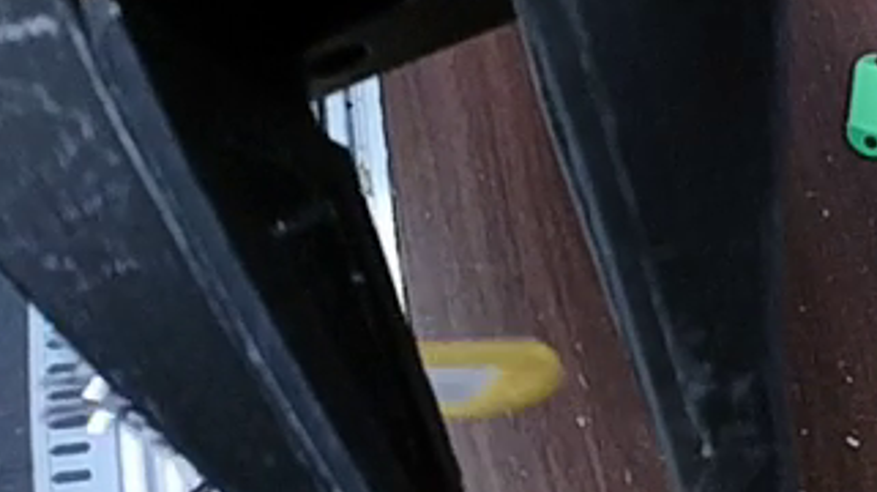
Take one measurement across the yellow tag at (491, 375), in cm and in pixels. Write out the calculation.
True size ≈ 2.7 cm
Edge pixels: (491, 343), (491, 416)
Apparent size = 416 − 343 = 73 px
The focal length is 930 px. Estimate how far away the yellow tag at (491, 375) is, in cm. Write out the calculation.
Depth = focal length × true size ÷ apparent size = 930 × 2.7 ÷ 73 = 34.4 cm
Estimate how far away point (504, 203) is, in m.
0.361
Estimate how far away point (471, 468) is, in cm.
32.9
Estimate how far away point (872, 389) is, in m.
0.337
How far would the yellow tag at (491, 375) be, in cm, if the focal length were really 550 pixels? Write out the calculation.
Depth = focal length × true size ÷ apparent size = 550 × 2.7 ÷ 73 = 20.3 cm
